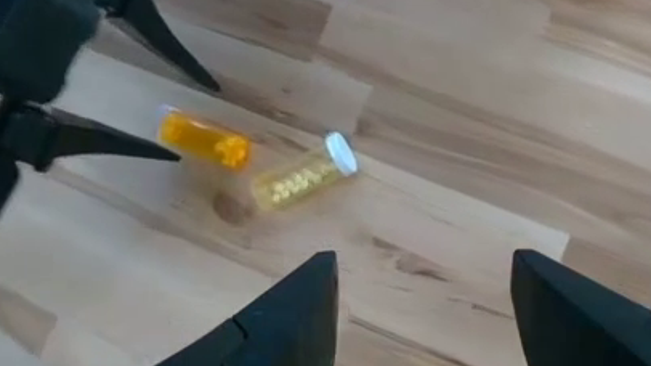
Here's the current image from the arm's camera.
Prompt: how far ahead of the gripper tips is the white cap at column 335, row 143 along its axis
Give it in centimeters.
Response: 20.5 cm more.

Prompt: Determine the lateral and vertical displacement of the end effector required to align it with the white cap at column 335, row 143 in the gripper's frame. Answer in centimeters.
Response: Go 4.0 cm left and 3.3 cm down.

